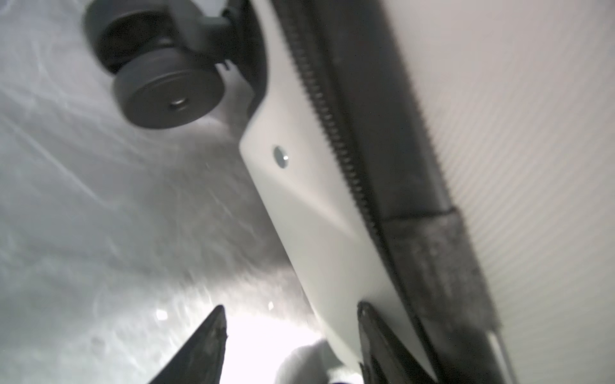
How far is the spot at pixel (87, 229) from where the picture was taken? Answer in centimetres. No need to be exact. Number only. 12
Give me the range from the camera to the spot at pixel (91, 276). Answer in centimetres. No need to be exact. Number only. 12
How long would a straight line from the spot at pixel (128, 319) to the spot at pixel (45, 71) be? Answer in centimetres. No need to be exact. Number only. 14
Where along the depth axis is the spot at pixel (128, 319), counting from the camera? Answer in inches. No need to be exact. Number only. 5
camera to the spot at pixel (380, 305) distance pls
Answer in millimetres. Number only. 80
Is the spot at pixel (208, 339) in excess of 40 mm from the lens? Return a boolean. true
